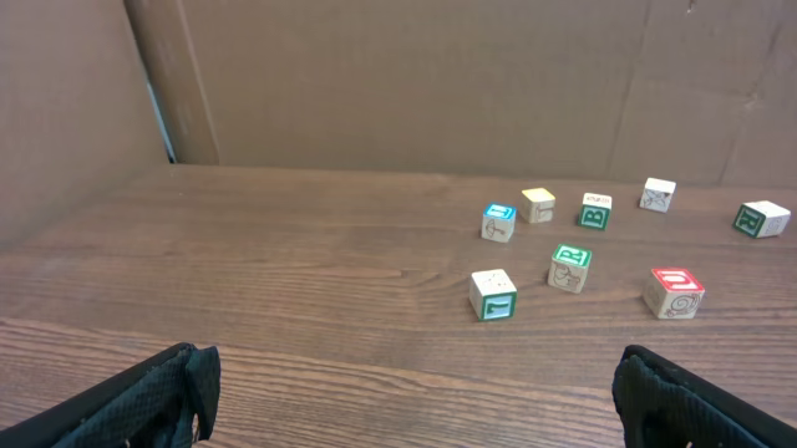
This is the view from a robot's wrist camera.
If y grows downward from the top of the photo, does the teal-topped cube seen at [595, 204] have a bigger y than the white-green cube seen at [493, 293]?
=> no
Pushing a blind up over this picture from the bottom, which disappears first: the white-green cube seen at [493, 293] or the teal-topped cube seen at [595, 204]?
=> the white-green cube
